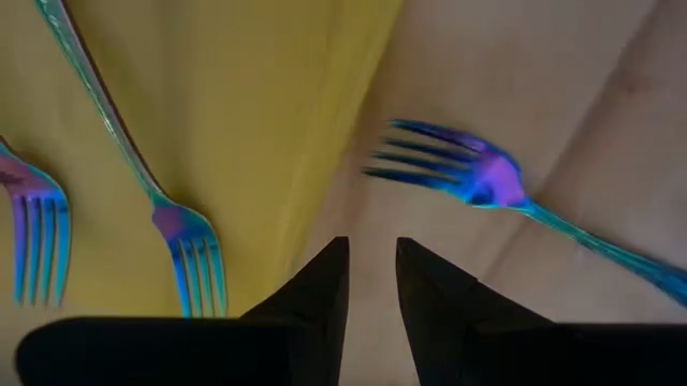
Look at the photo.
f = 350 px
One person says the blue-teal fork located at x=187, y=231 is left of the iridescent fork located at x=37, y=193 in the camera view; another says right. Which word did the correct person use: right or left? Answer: Right.
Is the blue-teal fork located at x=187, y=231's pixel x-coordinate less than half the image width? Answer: Yes.
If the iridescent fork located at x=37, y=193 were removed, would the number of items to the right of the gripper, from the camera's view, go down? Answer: No.
